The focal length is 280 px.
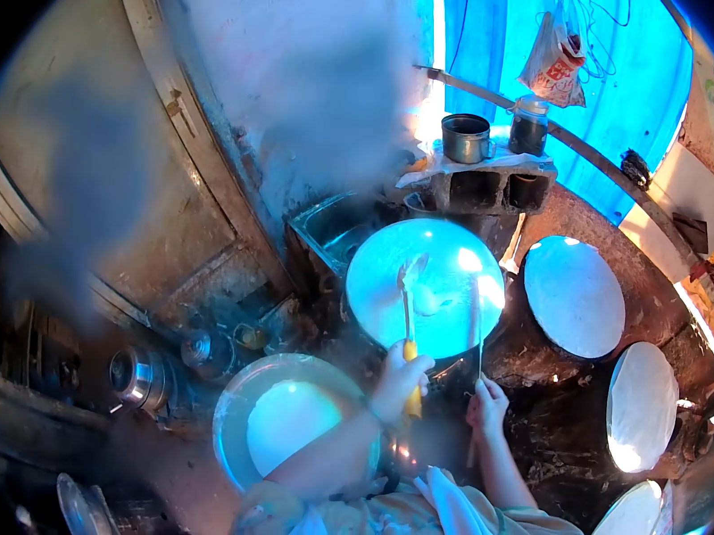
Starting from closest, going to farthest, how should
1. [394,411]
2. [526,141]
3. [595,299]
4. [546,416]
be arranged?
[394,411], [595,299], [526,141], [546,416]

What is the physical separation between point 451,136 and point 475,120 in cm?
8.9

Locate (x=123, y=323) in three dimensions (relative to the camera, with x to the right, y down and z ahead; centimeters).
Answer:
(-105.4, 22.8, 87.9)

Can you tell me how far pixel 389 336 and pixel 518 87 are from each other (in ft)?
2.964

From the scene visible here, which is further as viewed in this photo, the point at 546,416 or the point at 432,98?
the point at 432,98

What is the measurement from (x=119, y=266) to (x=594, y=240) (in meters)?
1.722

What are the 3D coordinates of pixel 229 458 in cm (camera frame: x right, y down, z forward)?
(-40.1, 57.9, 62.6)

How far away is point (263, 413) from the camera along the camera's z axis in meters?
0.760

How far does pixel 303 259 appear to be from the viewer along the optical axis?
1.286 meters

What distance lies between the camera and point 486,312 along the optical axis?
525 mm

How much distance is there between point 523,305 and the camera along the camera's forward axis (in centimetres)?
60.7

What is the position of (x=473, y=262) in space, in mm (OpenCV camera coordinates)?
(280, -14, 622)

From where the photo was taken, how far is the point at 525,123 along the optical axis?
1.914ft

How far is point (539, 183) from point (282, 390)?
3.572 feet

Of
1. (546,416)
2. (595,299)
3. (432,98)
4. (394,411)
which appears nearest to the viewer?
(394,411)

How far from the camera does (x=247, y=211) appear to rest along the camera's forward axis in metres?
0.999

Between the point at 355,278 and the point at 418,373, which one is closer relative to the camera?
the point at 418,373

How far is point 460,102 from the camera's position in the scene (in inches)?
36.67

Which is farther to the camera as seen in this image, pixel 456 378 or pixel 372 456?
pixel 456 378

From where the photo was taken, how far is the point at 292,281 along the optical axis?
133.2cm

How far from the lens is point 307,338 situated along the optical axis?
4.588 feet

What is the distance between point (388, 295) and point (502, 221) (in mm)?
506

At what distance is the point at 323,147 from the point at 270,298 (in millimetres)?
859
